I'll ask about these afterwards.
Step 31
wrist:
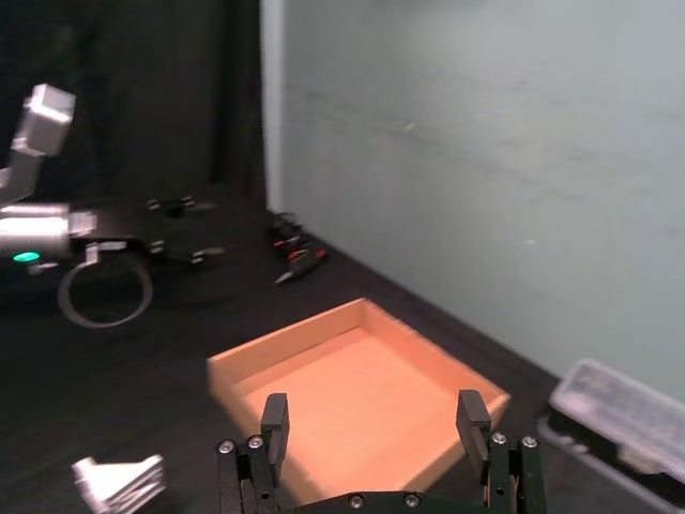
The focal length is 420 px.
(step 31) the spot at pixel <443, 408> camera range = 427 millimetres.
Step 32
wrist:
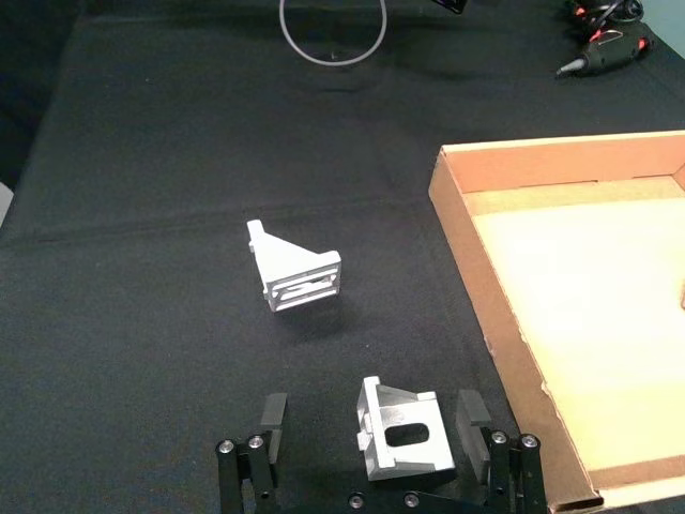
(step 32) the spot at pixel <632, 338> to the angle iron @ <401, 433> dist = 148 millimetres.
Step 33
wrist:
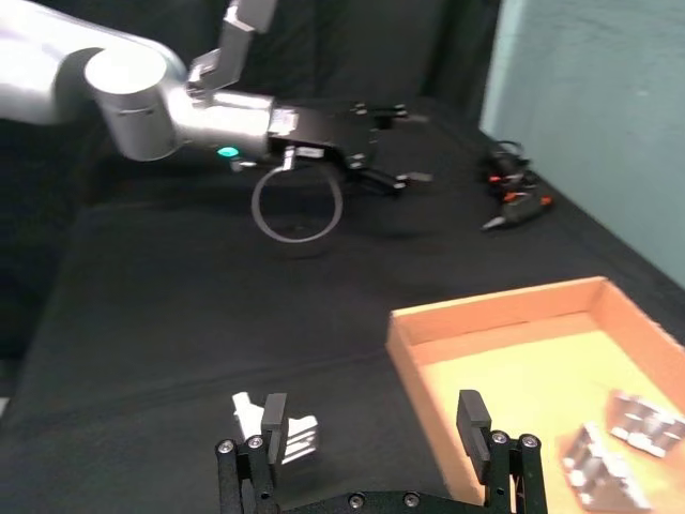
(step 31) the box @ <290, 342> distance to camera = 456 millimetres.
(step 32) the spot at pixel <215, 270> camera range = 246 millimetres.
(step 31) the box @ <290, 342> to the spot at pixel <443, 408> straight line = 173 millimetres.
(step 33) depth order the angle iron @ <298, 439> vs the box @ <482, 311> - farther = The box.
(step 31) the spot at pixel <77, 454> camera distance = 333 millimetres.
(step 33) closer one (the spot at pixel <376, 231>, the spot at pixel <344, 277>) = The spot at pixel <344, 277>.
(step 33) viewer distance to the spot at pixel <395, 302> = 384 millimetres.
